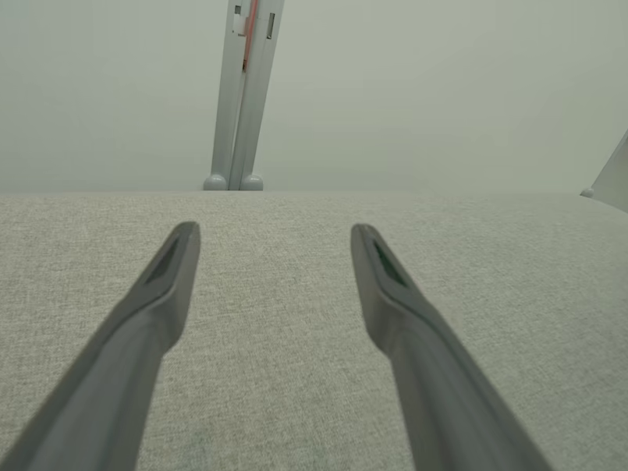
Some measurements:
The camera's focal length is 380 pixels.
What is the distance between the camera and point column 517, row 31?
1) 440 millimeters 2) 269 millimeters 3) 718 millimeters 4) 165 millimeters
3

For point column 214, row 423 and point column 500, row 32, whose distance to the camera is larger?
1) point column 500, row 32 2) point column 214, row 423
1

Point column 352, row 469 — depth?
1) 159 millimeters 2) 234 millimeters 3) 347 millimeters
1

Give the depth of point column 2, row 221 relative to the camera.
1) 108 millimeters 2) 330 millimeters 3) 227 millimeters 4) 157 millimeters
3

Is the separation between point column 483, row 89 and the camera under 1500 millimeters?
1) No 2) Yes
2

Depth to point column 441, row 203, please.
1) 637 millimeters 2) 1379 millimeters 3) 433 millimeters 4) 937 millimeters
3

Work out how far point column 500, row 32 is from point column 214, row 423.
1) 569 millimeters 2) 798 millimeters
2

